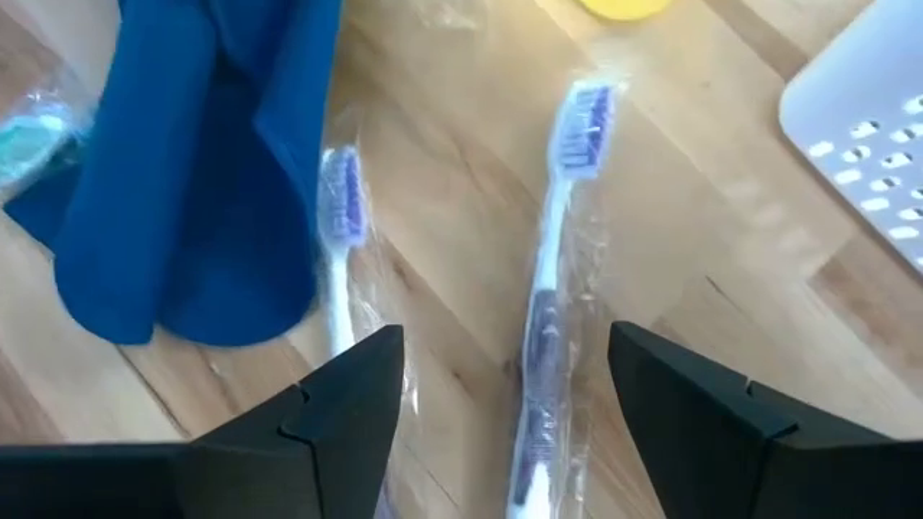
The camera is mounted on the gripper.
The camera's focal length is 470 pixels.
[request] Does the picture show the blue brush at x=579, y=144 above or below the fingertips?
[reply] above
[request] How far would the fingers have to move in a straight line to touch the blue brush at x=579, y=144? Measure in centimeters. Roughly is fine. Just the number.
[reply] 7
